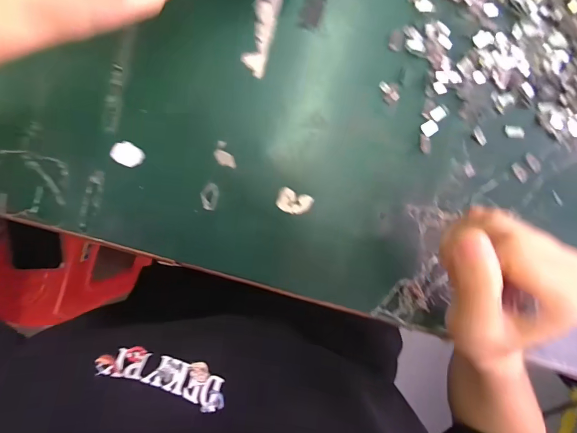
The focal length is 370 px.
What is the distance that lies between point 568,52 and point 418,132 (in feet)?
0.43

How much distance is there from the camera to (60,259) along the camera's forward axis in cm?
54.9

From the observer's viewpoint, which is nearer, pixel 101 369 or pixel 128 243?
pixel 101 369

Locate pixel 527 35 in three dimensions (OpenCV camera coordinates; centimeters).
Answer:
(18.9, -14.3, 30.1)

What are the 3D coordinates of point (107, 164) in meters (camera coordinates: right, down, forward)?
(-0.142, -0.041, 0.286)

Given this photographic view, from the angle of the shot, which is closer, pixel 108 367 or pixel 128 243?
pixel 108 367

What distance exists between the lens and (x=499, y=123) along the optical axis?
30.9cm

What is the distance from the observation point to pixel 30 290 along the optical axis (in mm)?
550

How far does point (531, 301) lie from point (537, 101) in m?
0.21

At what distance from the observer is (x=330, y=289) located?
37.6 centimetres

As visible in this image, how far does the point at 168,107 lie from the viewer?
0.32m

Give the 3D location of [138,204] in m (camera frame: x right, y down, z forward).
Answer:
(-0.131, -0.010, 0.316)

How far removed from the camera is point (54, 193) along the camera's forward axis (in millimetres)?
281

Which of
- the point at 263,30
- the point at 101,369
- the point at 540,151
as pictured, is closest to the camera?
the point at 101,369

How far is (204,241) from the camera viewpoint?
36.2 cm

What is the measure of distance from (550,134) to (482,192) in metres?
0.07

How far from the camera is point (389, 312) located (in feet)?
1.03

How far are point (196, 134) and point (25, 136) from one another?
13.4 cm

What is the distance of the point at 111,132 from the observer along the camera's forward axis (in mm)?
280

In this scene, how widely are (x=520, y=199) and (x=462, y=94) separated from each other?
101 mm

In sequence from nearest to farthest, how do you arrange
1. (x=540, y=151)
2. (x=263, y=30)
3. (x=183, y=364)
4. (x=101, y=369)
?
(x=101, y=369)
(x=183, y=364)
(x=263, y=30)
(x=540, y=151)

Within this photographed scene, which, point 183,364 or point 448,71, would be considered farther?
point 448,71

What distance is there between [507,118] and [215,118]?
25.1 centimetres
